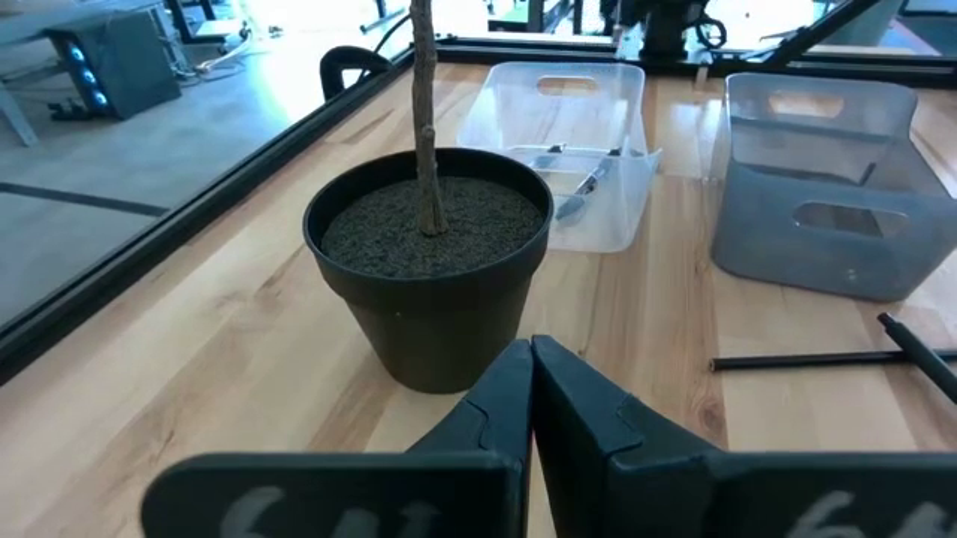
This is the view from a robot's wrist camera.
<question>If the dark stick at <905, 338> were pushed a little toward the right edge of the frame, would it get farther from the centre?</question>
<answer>Yes</answer>
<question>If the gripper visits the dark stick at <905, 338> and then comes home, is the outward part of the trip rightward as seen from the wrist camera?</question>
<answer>Yes</answer>
